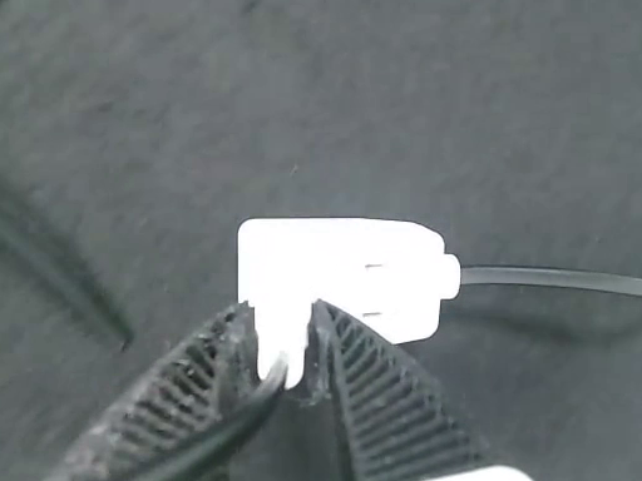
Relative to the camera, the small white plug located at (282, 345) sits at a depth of 12.7 centimetres.
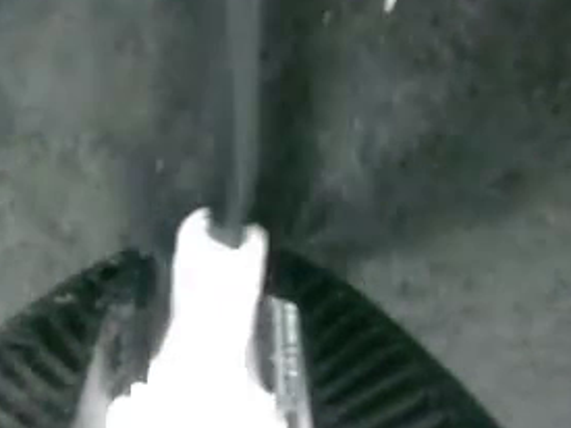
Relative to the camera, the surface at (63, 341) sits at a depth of 10.6 centimetres.
